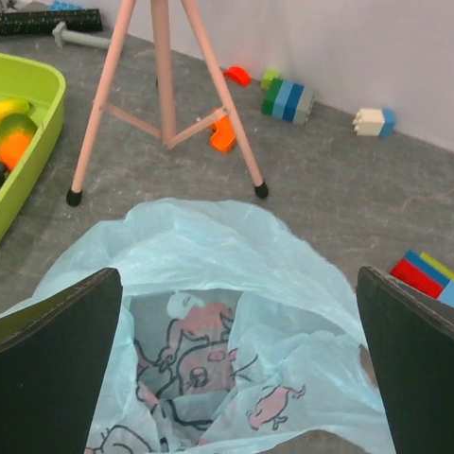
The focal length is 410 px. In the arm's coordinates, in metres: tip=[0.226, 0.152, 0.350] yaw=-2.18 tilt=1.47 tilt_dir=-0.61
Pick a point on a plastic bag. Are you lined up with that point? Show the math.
Plastic bag: pixel (239, 316)
Where the gripper would land if lowered straight down: (217, 414)
Gap right in the picture ≈ 0.021 m
Gap up in the picture ≈ 0.103 m
Picture right, in the arm's axes = (cos(yaw), sin(yaw)) = (cos(-2.18), sin(-2.18)) = (-0.572, -0.820)
Picture up, in the arm's axes = (-sin(yaw), cos(yaw)) = (0.820, -0.572)
Move = gap right · picture right + gap up · picture up = 0.021 · (-0.572, -0.820) + 0.103 · (0.820, -0.572) = (0.072, -0.076) m
Goal = tip + move = (0.226, 0.152) + (0.072, -0.076) = (0.298, 0.076) m
Length of the move = √(0.072² + (-0.076)²) = 0.105 m
Lined up (within 0.02 m)? 0.105 ≥ 0.02, so no
